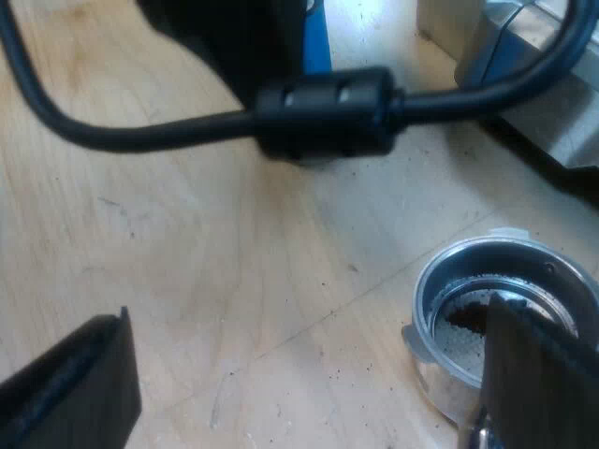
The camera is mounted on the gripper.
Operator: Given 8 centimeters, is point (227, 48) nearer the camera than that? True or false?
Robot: False.
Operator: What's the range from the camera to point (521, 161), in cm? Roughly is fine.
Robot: 26
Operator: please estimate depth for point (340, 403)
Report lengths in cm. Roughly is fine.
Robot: 20
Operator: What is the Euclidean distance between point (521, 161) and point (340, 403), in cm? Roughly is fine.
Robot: 14
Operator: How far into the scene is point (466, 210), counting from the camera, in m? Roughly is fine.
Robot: 0.25
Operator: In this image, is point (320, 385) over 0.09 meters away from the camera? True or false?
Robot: True.
